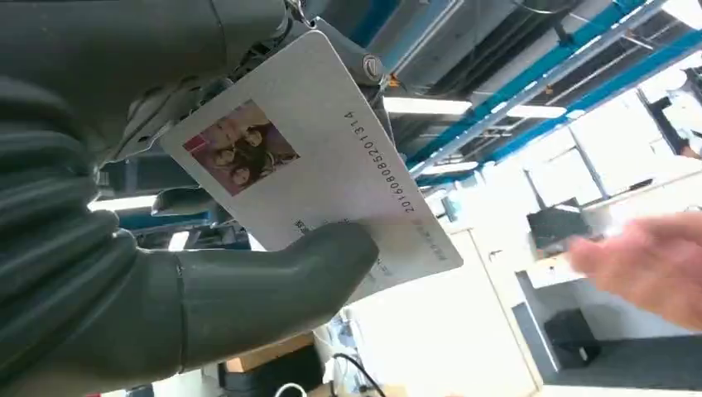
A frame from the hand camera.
Prompt: dist pixel (471,262) to pixel (324,339) in centimeters? Number only.
Response: 55.7

Prompt: what is distance of pixel (324,339) to the camera
Use centimeters. Number only.
Response: 91.0

Prompt: For this image, determine the depth of pixel (471,262). Use centimeters. Number only.
Response: 48.8

